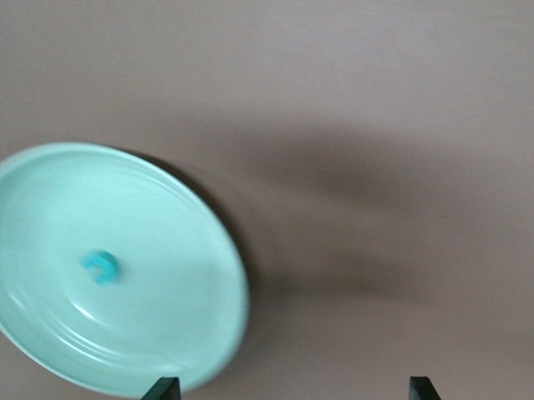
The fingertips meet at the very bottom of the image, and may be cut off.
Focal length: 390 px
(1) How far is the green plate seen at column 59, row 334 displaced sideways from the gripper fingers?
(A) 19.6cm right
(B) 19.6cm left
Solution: B
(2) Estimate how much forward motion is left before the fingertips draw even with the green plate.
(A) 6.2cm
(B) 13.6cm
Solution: B
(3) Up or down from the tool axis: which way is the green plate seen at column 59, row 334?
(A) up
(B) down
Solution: B
